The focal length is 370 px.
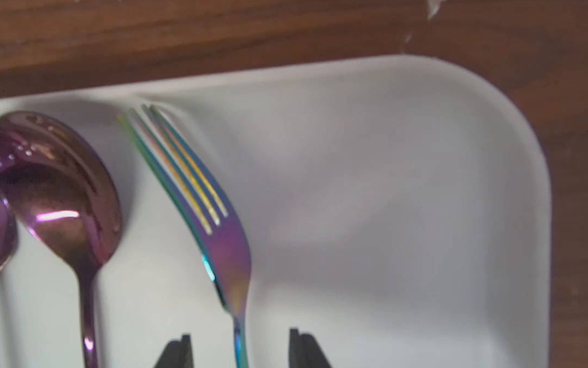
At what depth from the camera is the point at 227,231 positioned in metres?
0.111

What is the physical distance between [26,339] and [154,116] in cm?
10.0

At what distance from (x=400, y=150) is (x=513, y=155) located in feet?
0.088

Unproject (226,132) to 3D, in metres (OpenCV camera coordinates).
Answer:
(-0.021, -0.015, 0.112)

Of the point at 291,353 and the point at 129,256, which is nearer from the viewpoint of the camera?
the point at 291,353

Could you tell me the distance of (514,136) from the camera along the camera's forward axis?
10.7cm

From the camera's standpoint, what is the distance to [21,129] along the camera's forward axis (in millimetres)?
92

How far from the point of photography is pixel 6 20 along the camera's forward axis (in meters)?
0.107

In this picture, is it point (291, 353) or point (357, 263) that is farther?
point (357, 263)

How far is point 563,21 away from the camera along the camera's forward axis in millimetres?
106

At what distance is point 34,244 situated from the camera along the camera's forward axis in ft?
0.401

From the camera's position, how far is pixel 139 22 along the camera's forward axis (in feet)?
0.350

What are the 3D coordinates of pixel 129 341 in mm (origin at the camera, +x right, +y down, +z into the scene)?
(-60, 53, 129)

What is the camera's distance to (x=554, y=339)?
125 millimetres

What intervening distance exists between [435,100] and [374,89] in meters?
0.016

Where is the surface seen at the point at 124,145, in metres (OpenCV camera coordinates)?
(-0.057, -0.012, 0.114)

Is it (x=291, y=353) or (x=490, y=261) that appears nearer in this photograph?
(x=291, y=353)

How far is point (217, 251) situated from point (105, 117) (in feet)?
0.182

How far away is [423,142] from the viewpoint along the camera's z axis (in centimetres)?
11.2

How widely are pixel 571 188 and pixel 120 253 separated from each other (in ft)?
0.443

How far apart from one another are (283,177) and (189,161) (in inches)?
1.16
